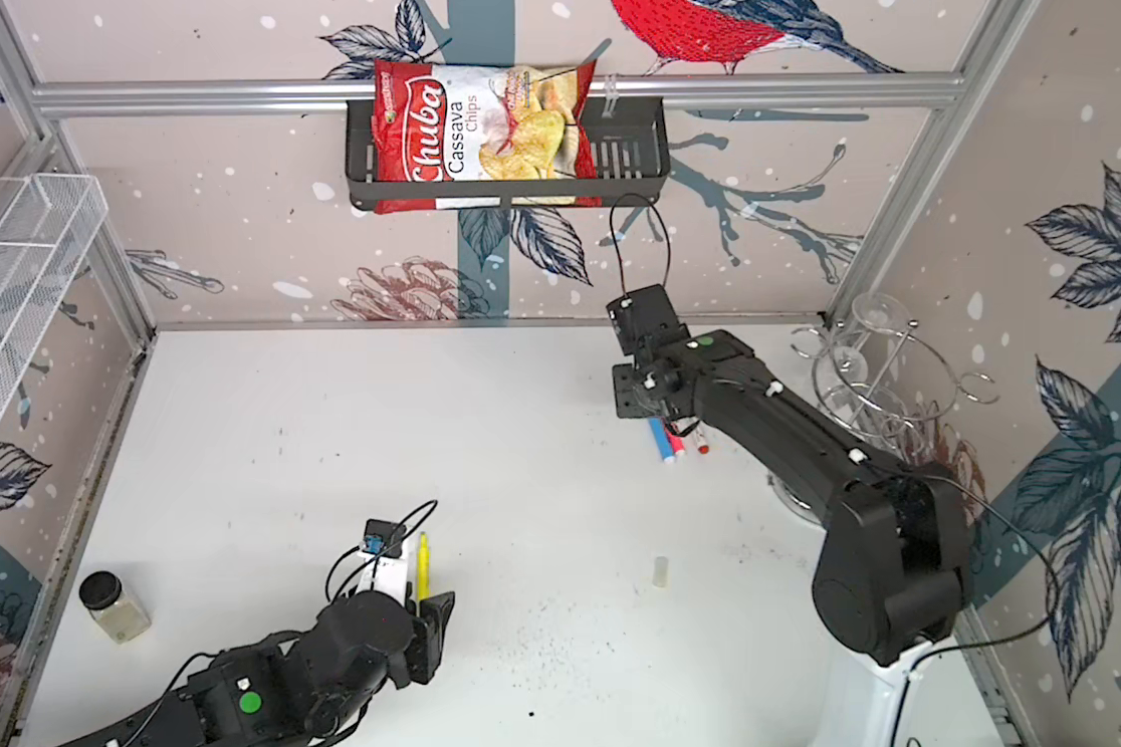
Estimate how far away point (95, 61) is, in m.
0.923
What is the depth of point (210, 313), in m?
1.257
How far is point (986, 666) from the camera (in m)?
0.918
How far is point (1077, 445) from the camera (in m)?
0.779
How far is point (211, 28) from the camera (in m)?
0.910
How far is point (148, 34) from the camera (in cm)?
90.5
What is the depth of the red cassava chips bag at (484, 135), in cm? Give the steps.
Opposite edges: (482, 64), (487, 206)
True span ≈ 16.5 cm
Span in the image = √((487 − 482)² + (206 − 64)²) = 142 px
Focal length ≈ 730 px
Depth = focal length × true span ÷ span in the image = 730 × 16.5 ÷ 142 = 84.8 cm
